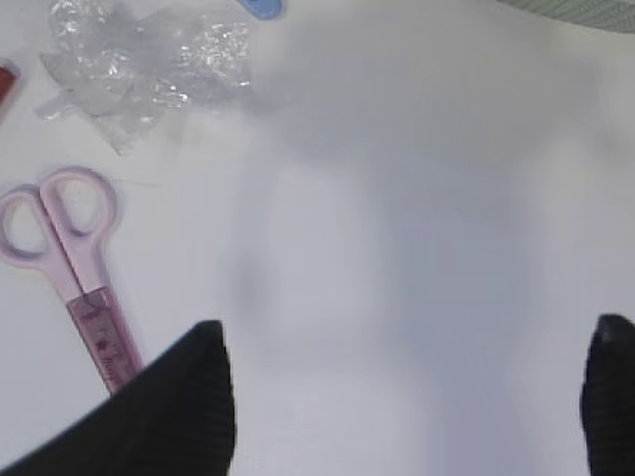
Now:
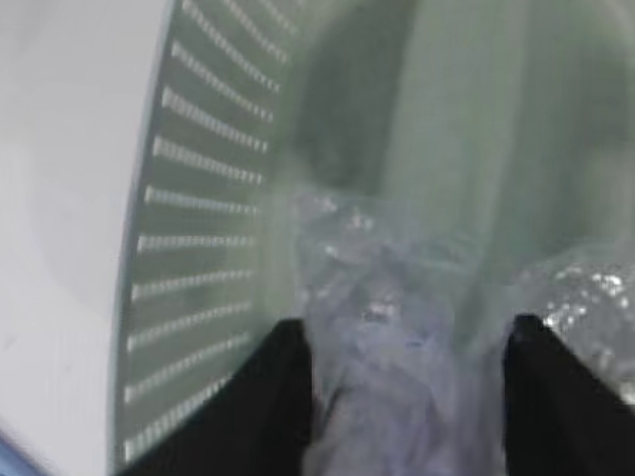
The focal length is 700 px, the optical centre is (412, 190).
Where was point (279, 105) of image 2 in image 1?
out of view
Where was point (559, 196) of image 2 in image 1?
out of view
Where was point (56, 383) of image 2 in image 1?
out of view
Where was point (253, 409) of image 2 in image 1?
on the gripper
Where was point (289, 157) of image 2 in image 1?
out of view
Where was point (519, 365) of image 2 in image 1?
on the gripper
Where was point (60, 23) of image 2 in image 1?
out of view
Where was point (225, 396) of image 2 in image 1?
on the gripper
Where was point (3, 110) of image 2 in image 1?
out of view
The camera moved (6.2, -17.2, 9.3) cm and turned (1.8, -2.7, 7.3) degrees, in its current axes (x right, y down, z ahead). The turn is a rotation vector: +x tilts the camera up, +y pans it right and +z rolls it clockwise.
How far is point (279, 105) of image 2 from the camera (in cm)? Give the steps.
In image 1: out of view, so can't triangulate
Depth by eye ~ 24.7 cm
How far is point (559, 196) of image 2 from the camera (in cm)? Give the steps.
In image 1: out of view, so can't triangulate
Depth by eye ~ 24.9 cm
